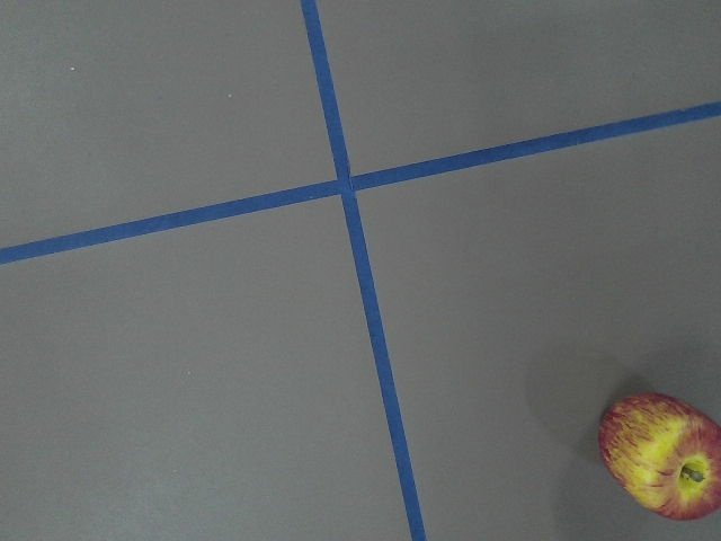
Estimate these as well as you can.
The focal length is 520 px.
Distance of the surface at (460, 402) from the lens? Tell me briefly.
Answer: 36 centimetres from the camera.
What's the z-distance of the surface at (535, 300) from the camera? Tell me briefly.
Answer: 36 centimetres.
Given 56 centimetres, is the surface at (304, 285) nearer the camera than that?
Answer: yes
